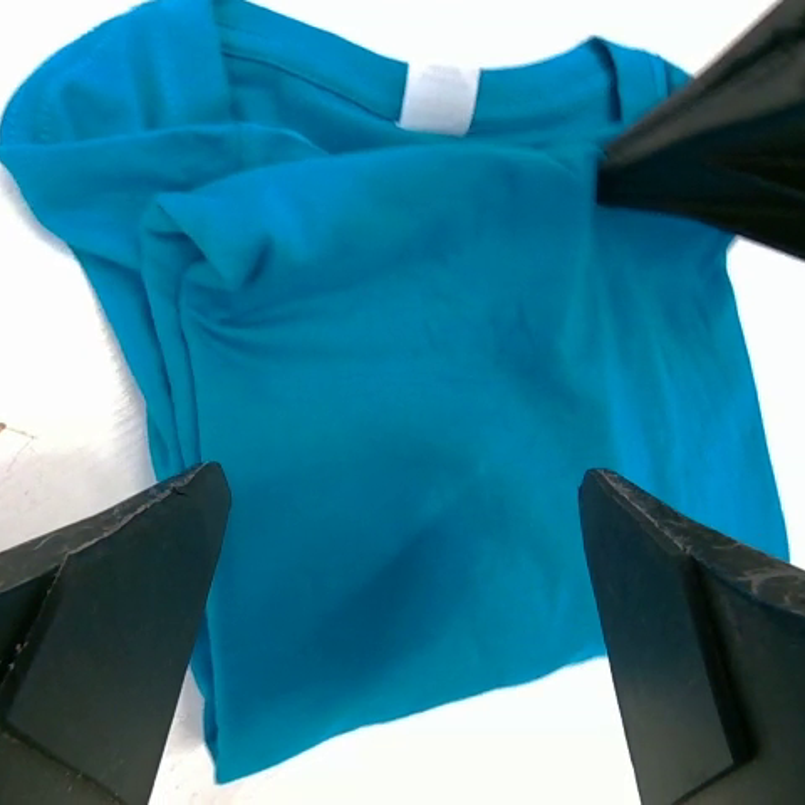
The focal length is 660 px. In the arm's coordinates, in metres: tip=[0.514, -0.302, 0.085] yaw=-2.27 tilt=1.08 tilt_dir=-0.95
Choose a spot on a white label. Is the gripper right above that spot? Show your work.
White label: pixel (441, 93)
Spot straight below the gripper: (353, 486)
Gap right in the image: about 0.033 m
Gap up in the image: about 0.133 m
Image right, in the arm's axes = (cos(yaw), sin(yaw)) = (cos(-2.27), sin(-2.27)) = (-0.644, -0.765)
Image up, in the arm's axes = (-sin(yaw), cos(yaw)) = (0.765, -0.644)
Move = gap right * image right + gap up * image up = 0.033 * (-0.644, -0.765) + 0.133 * (0.765, -0.644) = (0.080, -0.111) m
Target = tip + move = (0.514, -0.302) + (0.080, -0.111) = (0.594, -0.413) m
Length of the move = sqrt(0.080^2 + (-0.111)^2) = 0.137 m
Lined up (within 0.02 m)? 0.137 >= 0.02, so no
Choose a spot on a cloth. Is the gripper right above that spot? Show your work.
Cloth: pixel (386, 319)
Spot straight below the gripper: (353, 486)
Gap right in the image: about 0.008 m
Gap up in the image: about 0.048 m
Image right, in the arm's axes = (cos(yaw), sin(yaw)) = (cos(-2.27), sin(-2.27)) = (-0.644, -0.765)
Image up, in the arm's axes = (-sin(yaw), cos(yaw)) = (0.765, -0.644)
Move = gap right * image right + gap up * image up = 0.008 * (-0.644, -0.765) + 0.048 * (0.765, -0.644) = (0.032, -0.037) m
Target = tip + move = (0.514, -0.302) + (0.032, -0.037) = (0.546, -0.339) m
Length of the move = sqrt(0.032^2 + (-0.037)^2) = 0.049 m
Lined up (within 0.02 m)? 0.049 >= 0.02, so no
